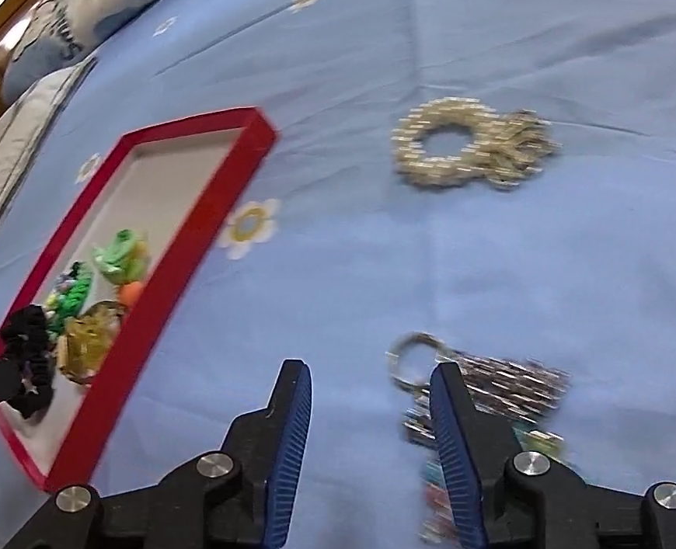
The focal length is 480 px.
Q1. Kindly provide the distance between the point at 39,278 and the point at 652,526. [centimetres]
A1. I get 47.0 centimeters.

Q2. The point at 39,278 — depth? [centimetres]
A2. Estimated at 38.9 centimeters.

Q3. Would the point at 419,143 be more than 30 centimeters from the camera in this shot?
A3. No.

